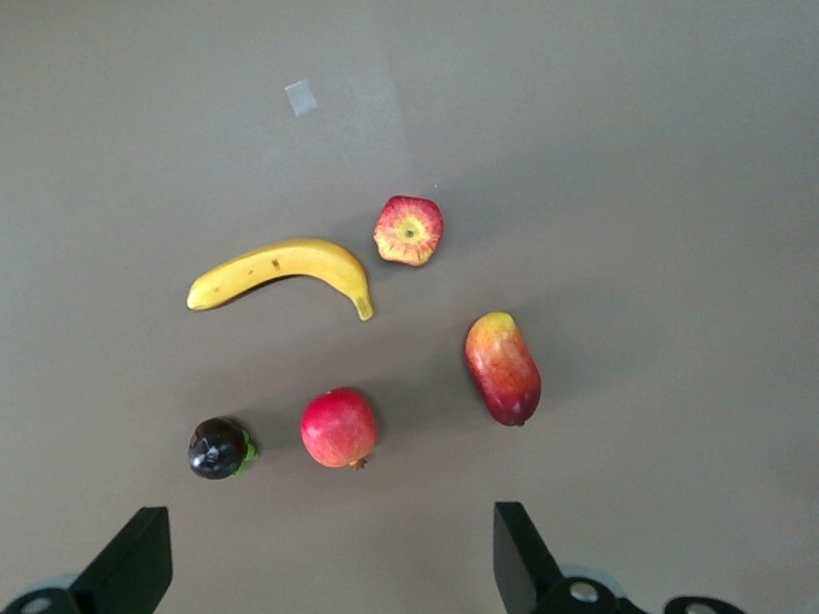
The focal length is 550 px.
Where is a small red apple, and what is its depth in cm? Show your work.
Pixel: (409, 231)
Endpoints: (402, 261), (416, 196)
Span in pixels = sqrt((416 - 402)^2 + (261 - 196)^2) = 66 px
Actual span: about 6.2 cm
Depth = focal length * actual span / span in pixels = 550 * 6.2 / 66 = 51.7 cm
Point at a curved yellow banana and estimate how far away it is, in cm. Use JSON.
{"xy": [320, 259], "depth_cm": 54.7}
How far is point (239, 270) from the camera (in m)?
0.550
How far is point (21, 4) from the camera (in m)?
0.522
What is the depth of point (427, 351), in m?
0.592
